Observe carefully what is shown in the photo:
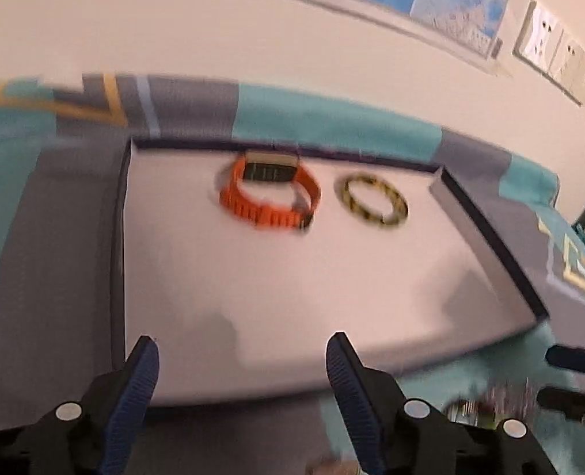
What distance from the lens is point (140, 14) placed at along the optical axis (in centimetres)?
23.8

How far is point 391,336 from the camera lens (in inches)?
8.03

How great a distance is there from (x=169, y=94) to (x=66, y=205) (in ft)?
0.463

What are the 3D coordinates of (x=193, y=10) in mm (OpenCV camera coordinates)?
(-78, -198, 251)

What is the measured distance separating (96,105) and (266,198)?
17.5 centimetres

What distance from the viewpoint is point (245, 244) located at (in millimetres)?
219

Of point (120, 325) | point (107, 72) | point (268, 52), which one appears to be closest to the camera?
point (120, 325)

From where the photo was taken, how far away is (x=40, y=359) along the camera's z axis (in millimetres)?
126

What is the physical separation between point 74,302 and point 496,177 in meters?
0.553

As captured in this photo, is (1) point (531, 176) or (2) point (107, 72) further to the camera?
(1) point (531, 176)

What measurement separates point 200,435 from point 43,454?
9.3 centimetres

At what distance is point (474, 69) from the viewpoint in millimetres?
364

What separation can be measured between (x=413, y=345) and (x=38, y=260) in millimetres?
229

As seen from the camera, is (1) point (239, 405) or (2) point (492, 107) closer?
(1) point (239, 405)

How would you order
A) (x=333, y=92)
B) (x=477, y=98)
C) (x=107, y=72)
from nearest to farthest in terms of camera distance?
1. (x=107, y=72)
2. (x=333, y=92)
3. (x=477, y=98)

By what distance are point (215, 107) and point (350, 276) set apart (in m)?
0.192

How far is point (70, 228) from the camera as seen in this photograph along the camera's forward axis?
0.185 meters

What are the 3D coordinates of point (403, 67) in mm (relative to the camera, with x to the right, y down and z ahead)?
(127, -185, 344)

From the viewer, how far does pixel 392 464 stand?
6.3cm

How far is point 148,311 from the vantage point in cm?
16.6

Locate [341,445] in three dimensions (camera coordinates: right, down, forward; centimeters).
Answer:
(2.7, 9.9, 14.8)

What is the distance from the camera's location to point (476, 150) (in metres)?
0.434

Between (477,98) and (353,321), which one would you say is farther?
(477,98)
